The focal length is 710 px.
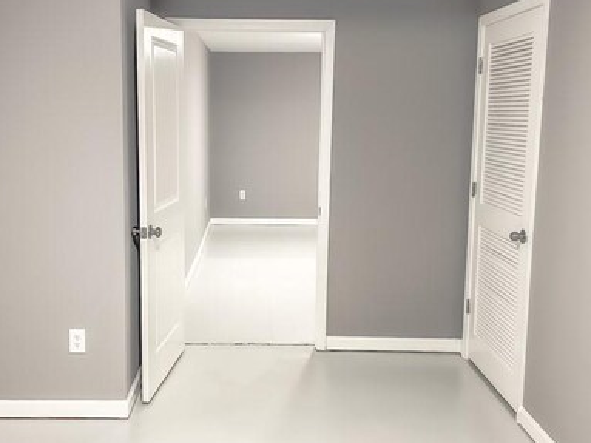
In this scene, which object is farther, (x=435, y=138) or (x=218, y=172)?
(x=218, y=172)

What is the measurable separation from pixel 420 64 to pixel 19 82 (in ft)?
7.11

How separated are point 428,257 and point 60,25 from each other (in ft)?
7.84

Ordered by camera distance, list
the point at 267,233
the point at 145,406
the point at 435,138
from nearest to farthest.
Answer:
1. the point at 145,406
2. the point at 435,138
3. the point at 267,233

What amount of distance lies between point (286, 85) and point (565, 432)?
243 inches

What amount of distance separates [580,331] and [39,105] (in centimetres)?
238

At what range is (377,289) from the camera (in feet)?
13.8

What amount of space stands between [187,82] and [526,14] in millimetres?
3144

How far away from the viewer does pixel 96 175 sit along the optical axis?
304 centimetres

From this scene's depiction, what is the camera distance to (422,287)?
13.8 feet

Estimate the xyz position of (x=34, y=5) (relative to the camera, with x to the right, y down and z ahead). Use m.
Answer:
(-1.10, -0.91, 2.92)

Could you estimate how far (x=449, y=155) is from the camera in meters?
4.09

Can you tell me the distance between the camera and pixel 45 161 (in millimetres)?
3020

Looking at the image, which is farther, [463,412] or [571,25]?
[463,412]

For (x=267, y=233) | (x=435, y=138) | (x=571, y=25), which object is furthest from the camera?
(x=267, y=233)

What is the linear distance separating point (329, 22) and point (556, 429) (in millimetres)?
2365

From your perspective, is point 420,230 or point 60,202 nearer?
point 60,202

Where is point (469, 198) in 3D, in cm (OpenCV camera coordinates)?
(99, -13, 411)

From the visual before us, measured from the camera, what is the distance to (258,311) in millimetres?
5030

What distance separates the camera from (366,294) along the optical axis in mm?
4205

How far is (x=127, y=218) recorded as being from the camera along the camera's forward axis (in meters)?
3.17

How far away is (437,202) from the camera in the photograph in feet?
13.6

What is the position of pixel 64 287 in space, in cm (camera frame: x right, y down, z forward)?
(-105, 30, 313)
